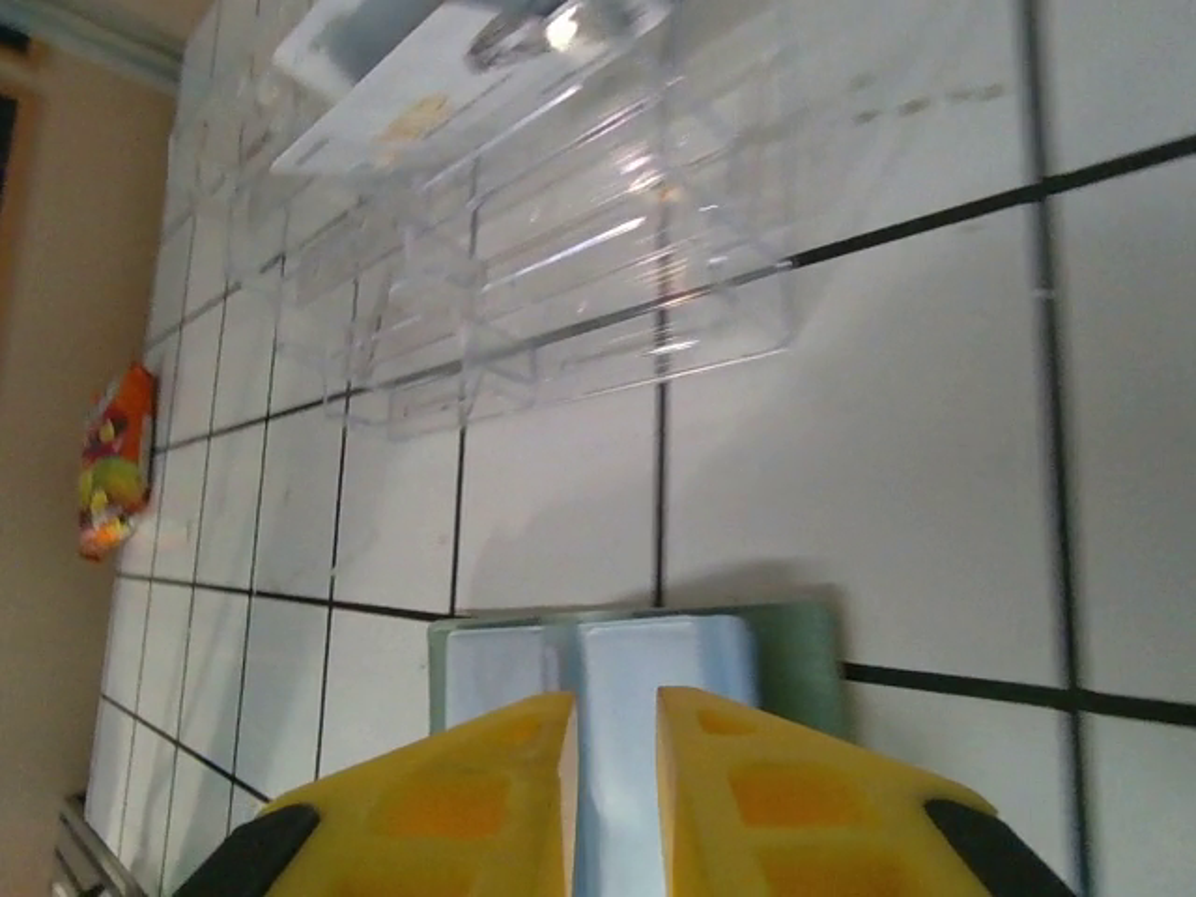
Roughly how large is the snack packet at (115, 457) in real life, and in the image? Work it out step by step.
Real size ≈ 13.9 cm
Edges: (110, 549), (121, 376)
Size in the image = √((121 − 110)² + (549 − 376)²) = 173 px
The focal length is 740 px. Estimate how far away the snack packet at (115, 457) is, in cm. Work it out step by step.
Distance from the camera = focal length × real size / size in the image = 740 × 13.9 / 173 = 59.5 cm
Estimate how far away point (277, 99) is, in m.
0.48
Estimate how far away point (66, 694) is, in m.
0.65
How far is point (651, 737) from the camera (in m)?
0.19
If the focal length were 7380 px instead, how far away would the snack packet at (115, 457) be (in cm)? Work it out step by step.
Distance from the camera = focal length × real size / size in the image = 7380 × 13.9 / 173 = 593.0 cm
